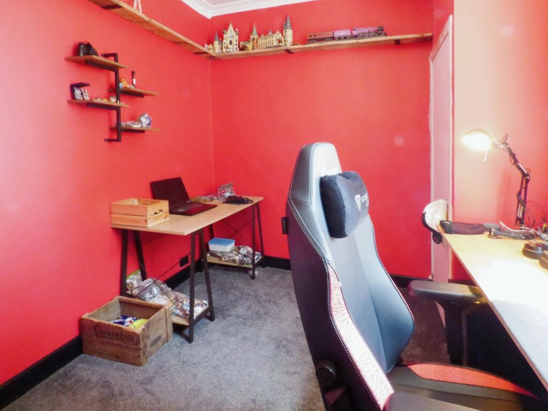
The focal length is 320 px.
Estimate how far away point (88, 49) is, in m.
1.88
